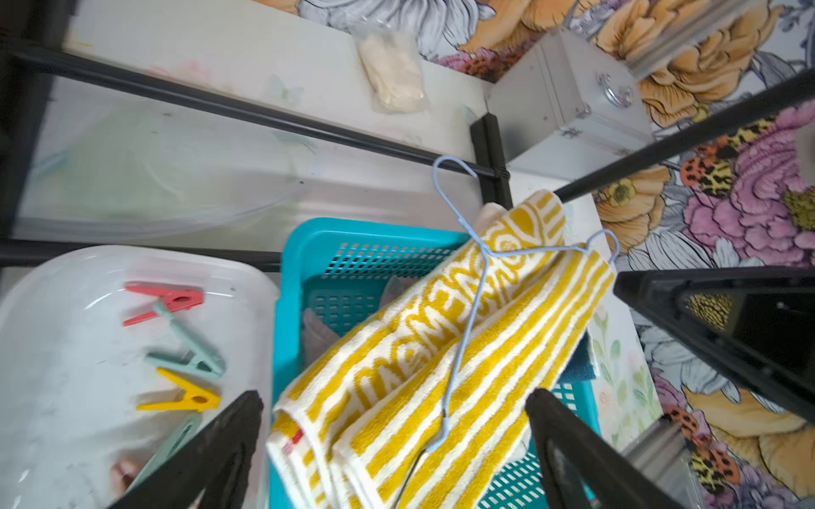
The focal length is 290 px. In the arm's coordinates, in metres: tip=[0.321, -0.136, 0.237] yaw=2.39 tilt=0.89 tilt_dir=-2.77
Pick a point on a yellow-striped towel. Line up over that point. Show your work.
Yellow-striped towel: at (344, 423)
Going straight down, the gripper lands at: (321, 376)
Offset right in the image ≈ 0.019 m
Offset up in the image ≈ -0.029 m
Image right, in the arm's axes = (cos(yaw), sin(yaw)) = (cos(2.39), sin(2.39)) = (-0.731, 0.683)
Image up, in the arm's axes = (-sin(yaw), cos(yaw)) = (-0.683, -0.731)
Move = offset right × image right + offset up × image up = 0.019 × (-0.731, 0.683) + (-0.029) × (-0.683, -0.731) = (0.006, 0.034) m
New position = tip + move = (0.321, -0.136) + (0.006, 0.034) = (0.327, -0.102) m
Length of the move = √(0.006² + 0.034²) = 0.035 m
Lined up before moving (within 0.02 m)? 0.035 ≥ 0.02, so no
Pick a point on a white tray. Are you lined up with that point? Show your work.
White tray: at (77, 377)
Going straight down, the gripper lands at: (321, 376)
Offset right in the image ≈ -0.154 m
Offset up in the image ≈ -0.004 m
Image right, in the arm's axes = (cos(yaw), sin(yaw)) = (cos(2.39), sin(2.39)) = (-0.731, 0.683)
Image up, in the arm's axes = (-sin(yaw), cos(yaw)) = (-0.683, -0.731)
Move = offset right × image right + offset up × image up = -0.154 × (-0.731, 0.683) + (-0.004) × (-0.683, -0.731) = (0.115, -0.102) m
New position = tip + move = (0.321, -0.136) + (0.115, -0.102) = (0.436, -0.238) m
Length of the move = √(0.115² + (-0.102)²) = 0.154 m
Lined up (within 0.02 m)? 0.154 ≥ 0.02, so no
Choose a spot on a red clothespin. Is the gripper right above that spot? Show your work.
Red clothespin: at (179, 299)
Going straight down, the gripper lands at: (321, 376)
Offset right in the image ≈ -0.101 m
Offset up in the image ≈ 0.054 m
Image right, in the arm's axes = (cos(yaw), sin(yaw)) = (cos(2.39), sin(2.39)) = (-0.731, 0.683)
Image up, in the arm's axes = (-sin(yaw), cos(yaw)) = (-0.683, -0.731)
Move = offset right × image right + offset up × image up = -0.101 × (-0.731, 0.683) + 0.054 × (-0.683, -0.731) = (0.037, -0.108) m
New position = tip + move = (0.321, -0.136) + (0.037, -0.108) = (0.358, -0.244) m
Length of the move = √(0.037² + (-0.108)²) = 0.114 m
Lined up (within 0.02 m)? 0.114 ≥ 0.02, so no
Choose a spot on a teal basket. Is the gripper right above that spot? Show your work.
Teal basket: at (344, 257)
Going straight down, the gripper lands at: (321, 376)
Offset right in the image ≈ 0.028 m
Offset up in the image ≈ 0.093 m
Image right, in the arm's axes = (cos(yaw), sin(yaw)) = (cos(2.39), sin(2.39)) = (-0.731, 0.683)
Image up, in the arm's axes = (-sin(yaw), cos(yaw)) = (-0.683, -0.731)
Move = offset right × image right + offset up × image up = 0.028 × (-0.731, 0.683) + 0.093 × (-0.683, -0.731) = (-0.084, -0.049) m
New position = tip + move = (0.321, -0.136) + (-0.084, -0.049) = (0.237, -0.185) m
Length of the move = √((-0.084)² + (-0.049)²) = 0.097 m
Lined up (within 0.02 m)? 0.097 ≥ 0.02, so no
